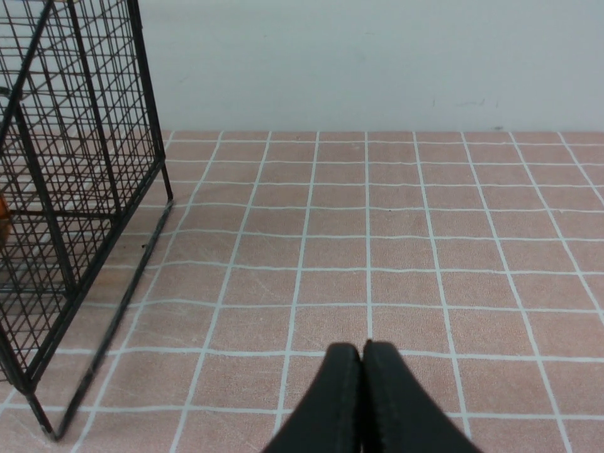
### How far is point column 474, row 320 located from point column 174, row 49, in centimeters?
roughly 38.9 cm

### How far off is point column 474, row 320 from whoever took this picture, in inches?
roughly 14.3 in

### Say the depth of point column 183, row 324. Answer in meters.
roughly 0.370 m

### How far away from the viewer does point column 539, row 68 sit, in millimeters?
roughly 559 mm

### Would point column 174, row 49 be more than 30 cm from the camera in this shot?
yes

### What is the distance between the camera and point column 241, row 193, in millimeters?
roughly 508 mm

